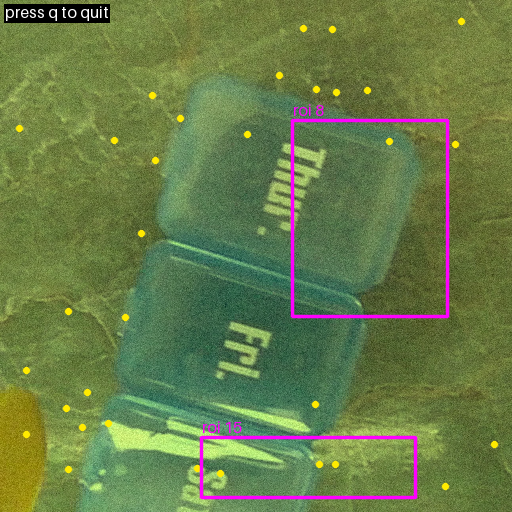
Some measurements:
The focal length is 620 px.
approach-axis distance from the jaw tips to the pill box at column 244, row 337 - 1.5 cm
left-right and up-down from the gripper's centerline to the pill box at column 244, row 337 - left: 1.5 cm / up: 0.4 cm
